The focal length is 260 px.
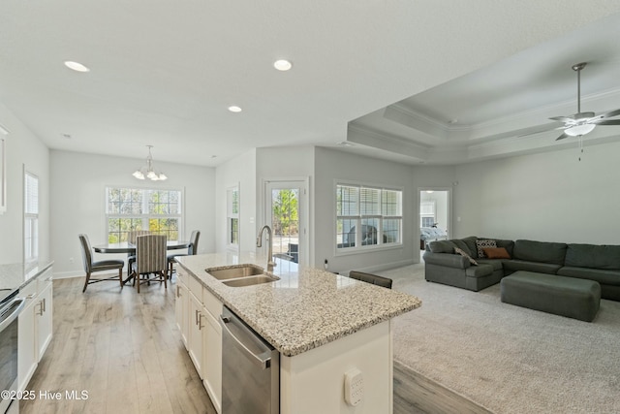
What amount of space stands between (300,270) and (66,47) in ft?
8.27

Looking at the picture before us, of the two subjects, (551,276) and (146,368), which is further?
(551,276)

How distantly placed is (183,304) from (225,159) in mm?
4439

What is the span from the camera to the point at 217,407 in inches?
69.0

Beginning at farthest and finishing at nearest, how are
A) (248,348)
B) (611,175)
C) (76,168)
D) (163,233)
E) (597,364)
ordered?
(163,233) > (76,168) > (611,175) > (597,364) > (248,348)

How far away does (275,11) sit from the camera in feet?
5.49

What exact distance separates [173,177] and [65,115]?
11.1 feet

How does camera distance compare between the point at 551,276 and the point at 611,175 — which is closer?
the point at 551,276

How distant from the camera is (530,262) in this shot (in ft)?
16.8

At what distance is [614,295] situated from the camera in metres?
3.99

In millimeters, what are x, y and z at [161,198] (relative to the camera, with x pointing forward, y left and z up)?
(6691, 3794, 222)

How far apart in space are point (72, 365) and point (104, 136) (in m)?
3.58

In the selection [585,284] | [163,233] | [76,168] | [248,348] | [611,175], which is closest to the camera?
[248,348]

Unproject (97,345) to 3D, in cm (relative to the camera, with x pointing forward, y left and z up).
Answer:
(272, 221, -144)

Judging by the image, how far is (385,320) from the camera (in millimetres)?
1293

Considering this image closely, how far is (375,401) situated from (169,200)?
6880mm

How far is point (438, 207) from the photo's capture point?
39.8ft

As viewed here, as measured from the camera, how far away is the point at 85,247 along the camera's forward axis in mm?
4508

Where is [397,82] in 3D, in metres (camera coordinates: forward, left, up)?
(2.59, -0.87, 1.23)

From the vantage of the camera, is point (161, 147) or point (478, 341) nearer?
point (478, 341)

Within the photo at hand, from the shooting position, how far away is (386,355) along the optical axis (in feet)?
4.40

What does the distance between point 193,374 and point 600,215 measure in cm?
705

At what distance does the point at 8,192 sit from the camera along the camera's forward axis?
3195 millimetres
